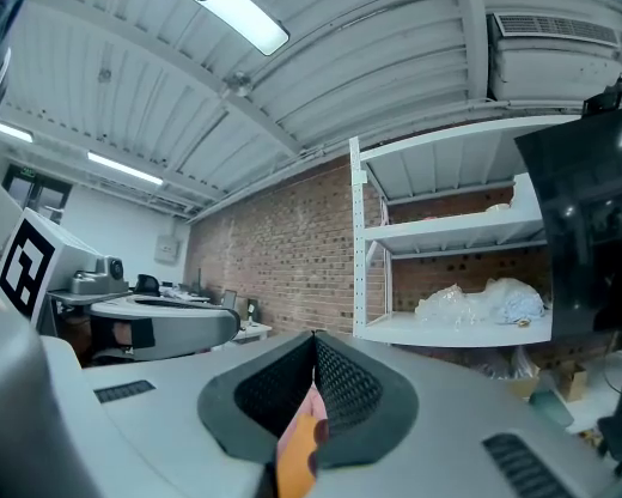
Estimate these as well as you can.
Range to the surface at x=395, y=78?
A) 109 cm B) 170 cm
A)
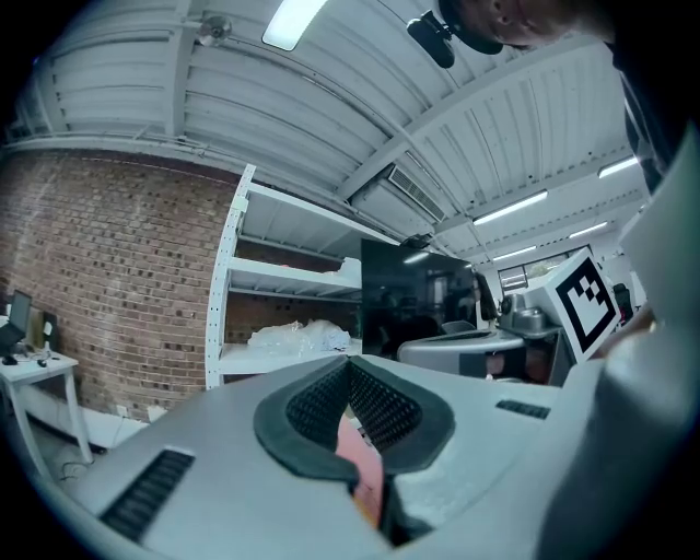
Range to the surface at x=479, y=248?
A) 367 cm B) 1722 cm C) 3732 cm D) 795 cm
A)
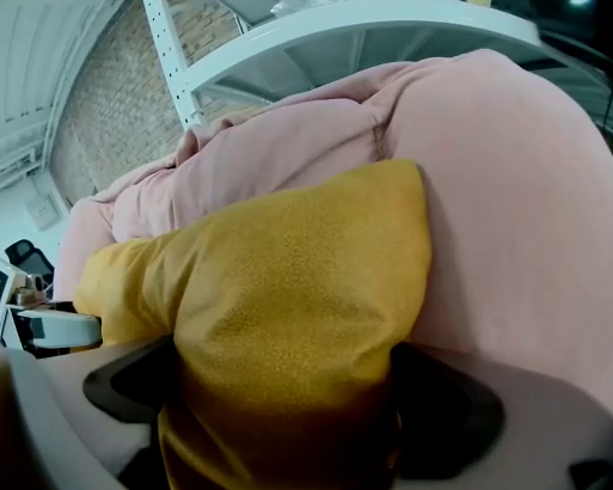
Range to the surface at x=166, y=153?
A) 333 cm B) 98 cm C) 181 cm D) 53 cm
B)
